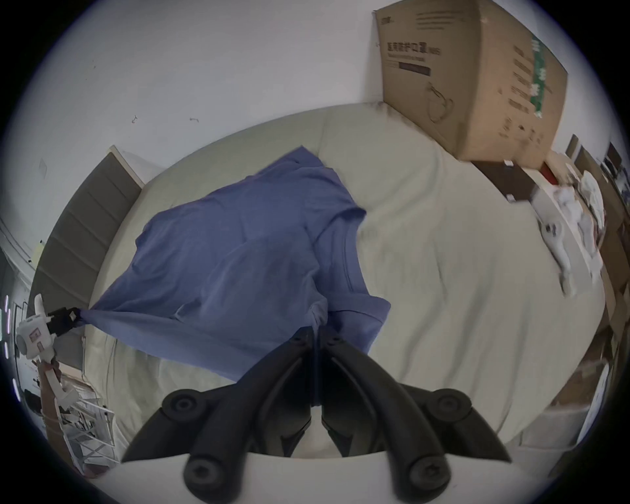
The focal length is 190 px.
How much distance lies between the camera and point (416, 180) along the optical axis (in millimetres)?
330

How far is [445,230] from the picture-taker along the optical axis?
0.855 feet

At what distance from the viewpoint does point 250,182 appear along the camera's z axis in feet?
1.223

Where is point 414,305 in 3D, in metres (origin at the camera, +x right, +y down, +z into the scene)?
(0.130, 0.070, 0.215)

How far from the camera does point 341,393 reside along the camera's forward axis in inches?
2.61

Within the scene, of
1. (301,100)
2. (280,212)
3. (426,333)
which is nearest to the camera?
(426,333)

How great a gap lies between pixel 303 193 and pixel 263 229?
9.5 centimetres

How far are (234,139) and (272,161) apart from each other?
1.290 ft

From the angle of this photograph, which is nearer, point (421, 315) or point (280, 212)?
point (421, 315)

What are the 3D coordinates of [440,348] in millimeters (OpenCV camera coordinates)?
(158, 120, 178)

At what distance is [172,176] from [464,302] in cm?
108.3

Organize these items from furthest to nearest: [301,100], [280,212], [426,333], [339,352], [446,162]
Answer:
[301,100] → [446,162] → [280,212] → [426,333] → [339,352]

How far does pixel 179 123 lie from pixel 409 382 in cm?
123.9

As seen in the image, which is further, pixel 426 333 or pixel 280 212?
pixel 280 212

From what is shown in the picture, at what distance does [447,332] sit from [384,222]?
19.3cm

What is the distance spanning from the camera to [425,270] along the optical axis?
0.773 feet

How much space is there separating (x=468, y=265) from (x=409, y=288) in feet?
0.363

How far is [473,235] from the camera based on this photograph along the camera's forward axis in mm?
245

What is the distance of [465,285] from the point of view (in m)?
0.209

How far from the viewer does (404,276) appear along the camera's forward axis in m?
0.239

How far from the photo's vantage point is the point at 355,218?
0.934 feet

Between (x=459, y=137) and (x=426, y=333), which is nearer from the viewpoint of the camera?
(x=426, y=333)

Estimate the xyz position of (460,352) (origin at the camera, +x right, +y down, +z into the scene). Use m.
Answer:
(0.186, 0.128, 0.167)
